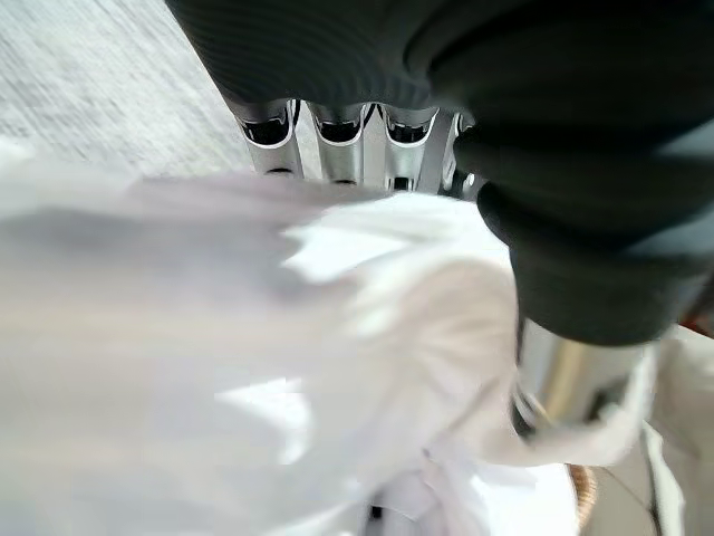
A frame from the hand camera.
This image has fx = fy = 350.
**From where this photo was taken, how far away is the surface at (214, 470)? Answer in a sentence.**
The surface at (214, 470) has a depth from the camera of 0.149 m.

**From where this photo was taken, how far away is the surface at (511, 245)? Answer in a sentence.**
The surface at (511, 245) has a depth from the camera of 0.067 m.

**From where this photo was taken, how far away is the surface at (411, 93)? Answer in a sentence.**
The surface at (411, 93) has a depth from the camera of 0.078 m.

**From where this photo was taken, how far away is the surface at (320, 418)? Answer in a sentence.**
The surface at (320, 418) has a depth from the camera of 0.151 m.

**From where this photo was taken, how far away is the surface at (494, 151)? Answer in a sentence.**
The surface at (494, 151) has a depth from the camera of 0.060 m.

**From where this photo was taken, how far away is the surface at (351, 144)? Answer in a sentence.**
The surface at (351, 144) has a depth from the camera of 0.140 m.

